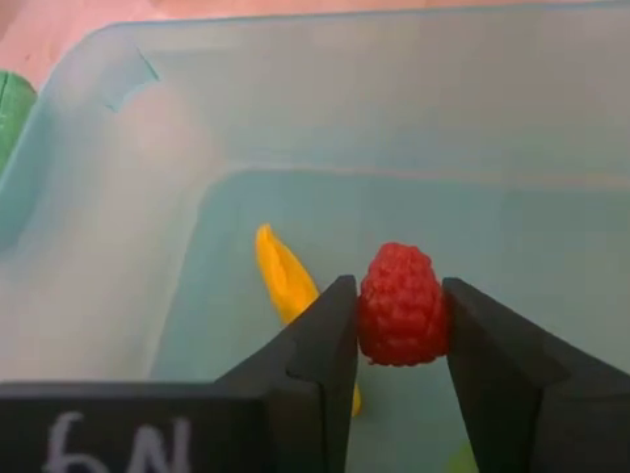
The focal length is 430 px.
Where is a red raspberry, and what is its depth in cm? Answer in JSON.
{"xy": [402, 317], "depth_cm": 9.2}
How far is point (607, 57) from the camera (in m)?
0.101
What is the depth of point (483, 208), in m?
0.149
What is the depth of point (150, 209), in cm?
15.2
